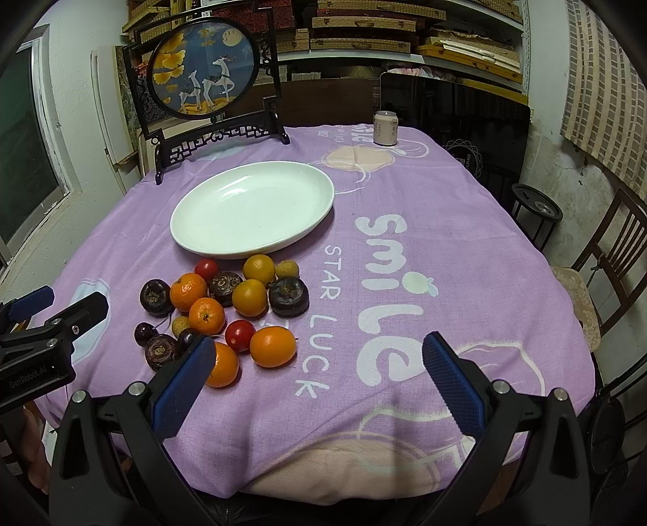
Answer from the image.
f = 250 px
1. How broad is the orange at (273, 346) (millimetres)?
39 mm
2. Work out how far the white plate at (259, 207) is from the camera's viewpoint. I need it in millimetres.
378 mm
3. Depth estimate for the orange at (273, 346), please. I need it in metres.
0.191 m
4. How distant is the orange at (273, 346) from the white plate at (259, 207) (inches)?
9.8 in
